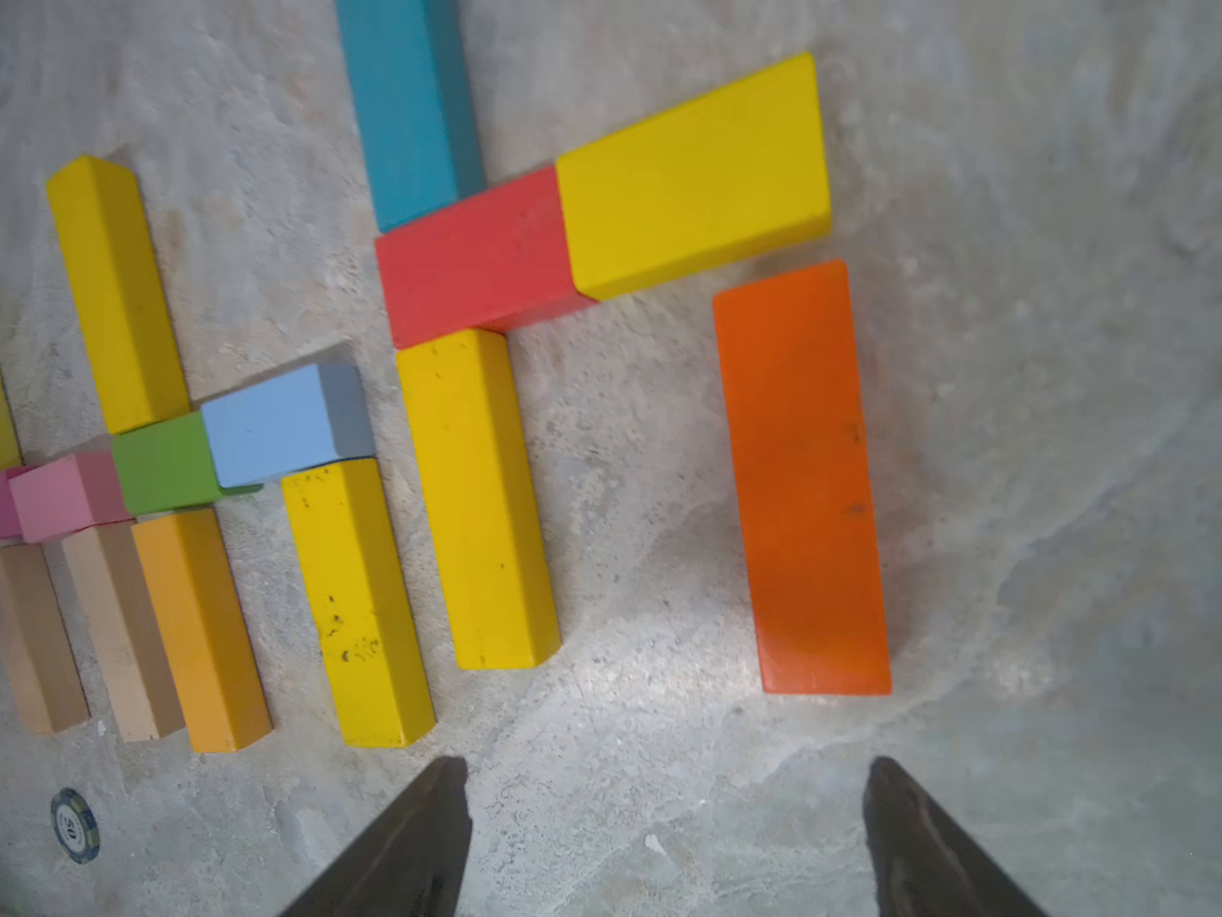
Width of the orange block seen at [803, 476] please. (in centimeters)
2.9 cm

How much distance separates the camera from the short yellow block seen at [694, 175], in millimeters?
116 mm

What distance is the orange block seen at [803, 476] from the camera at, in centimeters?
11.3 cm

